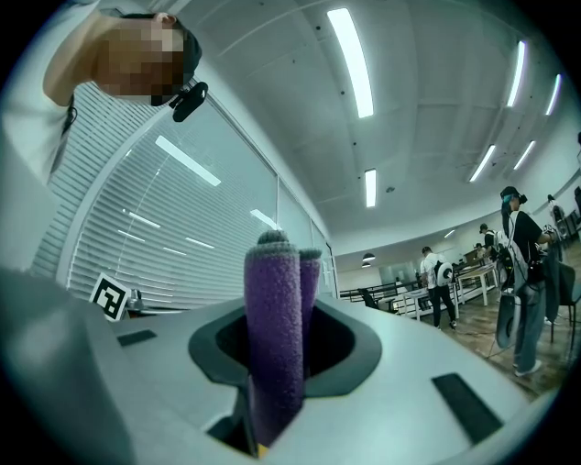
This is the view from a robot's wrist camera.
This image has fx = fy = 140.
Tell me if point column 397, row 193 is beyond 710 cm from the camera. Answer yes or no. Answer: No
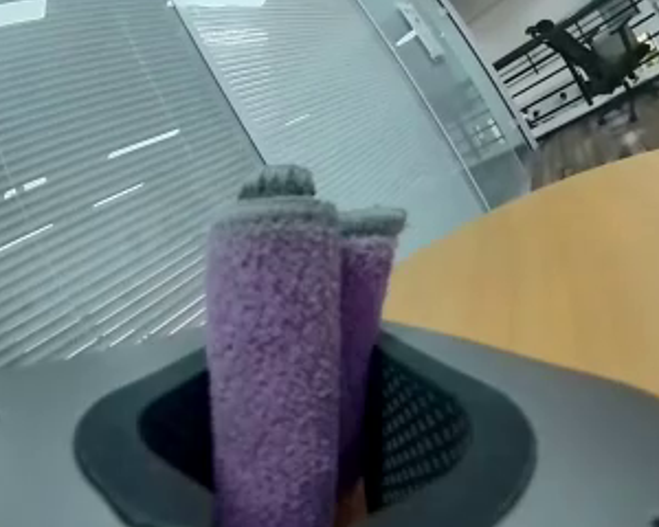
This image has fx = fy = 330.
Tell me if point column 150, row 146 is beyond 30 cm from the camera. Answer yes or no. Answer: Yes
